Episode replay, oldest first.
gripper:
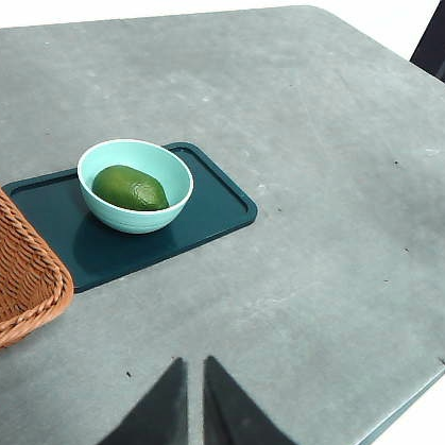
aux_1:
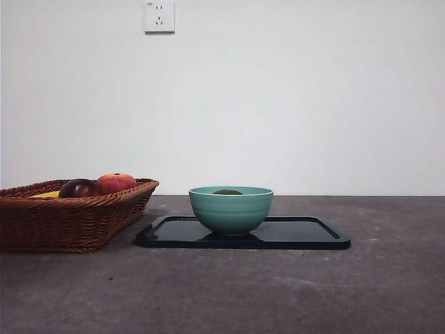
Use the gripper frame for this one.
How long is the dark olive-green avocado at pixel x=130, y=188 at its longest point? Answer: It comes to about 0.080 meters.
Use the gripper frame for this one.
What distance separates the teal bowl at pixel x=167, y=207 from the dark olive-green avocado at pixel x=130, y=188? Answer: ~0.045 meters
